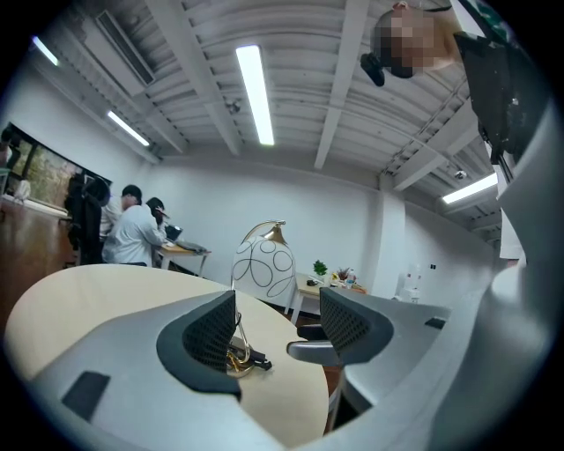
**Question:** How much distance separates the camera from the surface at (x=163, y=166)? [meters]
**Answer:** Roughly 2.87 meters.

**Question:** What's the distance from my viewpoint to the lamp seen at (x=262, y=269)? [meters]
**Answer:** That's 0.22 meters.

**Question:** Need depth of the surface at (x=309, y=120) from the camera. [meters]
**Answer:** I'd say 1.70 meters.

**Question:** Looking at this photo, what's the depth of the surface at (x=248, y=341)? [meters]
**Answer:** That's 0.39 meters.

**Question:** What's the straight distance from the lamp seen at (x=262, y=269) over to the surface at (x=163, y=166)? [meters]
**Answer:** I get 4.49 meters.

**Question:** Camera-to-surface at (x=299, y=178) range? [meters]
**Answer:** I'd say 2.50 meters.

